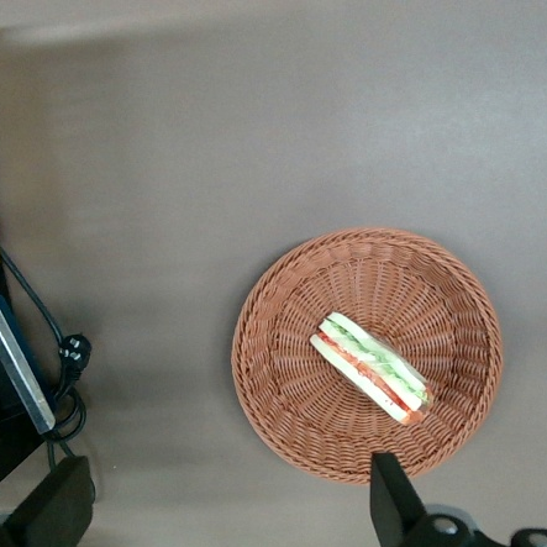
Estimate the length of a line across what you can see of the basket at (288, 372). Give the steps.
Actual size ≈ 29.1 cm
Edges: (234, 376), (499, 333)
Size in pixels = √((499 - 234)² + (376 - 333)²) = 268 px
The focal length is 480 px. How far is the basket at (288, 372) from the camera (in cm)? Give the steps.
Depth = focal length · actual size / size in pixels = 480 · 29.1 / 268 = 52.1 cm
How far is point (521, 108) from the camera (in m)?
0.516
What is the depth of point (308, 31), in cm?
50.7
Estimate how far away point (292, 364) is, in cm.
57.0
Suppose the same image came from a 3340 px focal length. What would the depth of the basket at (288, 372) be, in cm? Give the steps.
Depth = focal length · actual size / size in pixels = 3340 · 29.1 / 268 = 362.7 cm
